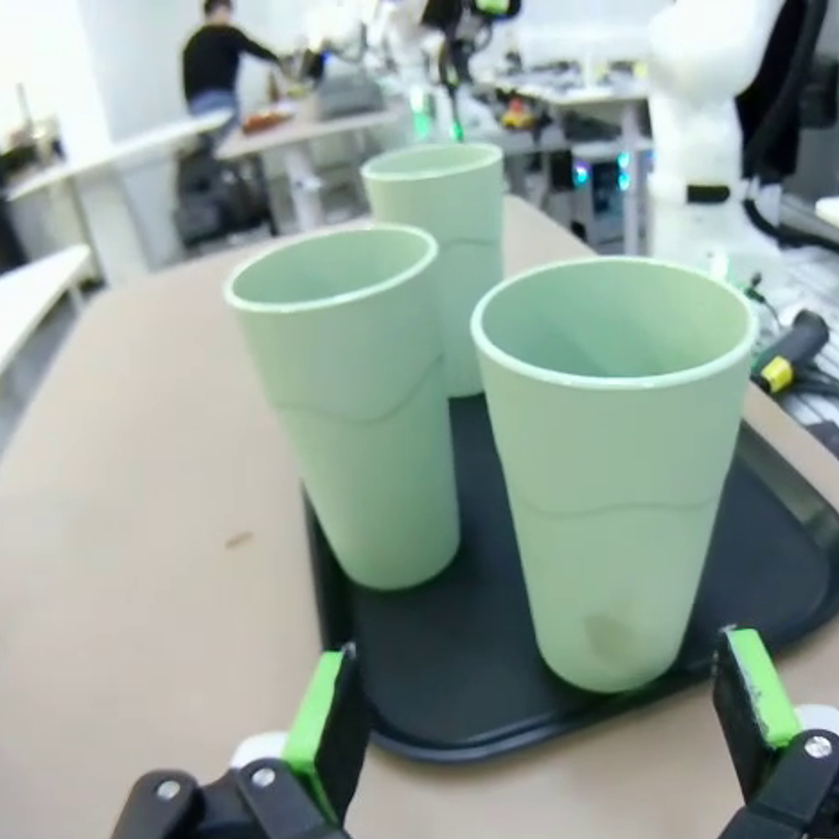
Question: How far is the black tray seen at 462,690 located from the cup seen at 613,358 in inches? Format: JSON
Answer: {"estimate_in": 6.0}

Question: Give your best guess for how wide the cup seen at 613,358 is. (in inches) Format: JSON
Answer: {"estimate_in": 2.8}

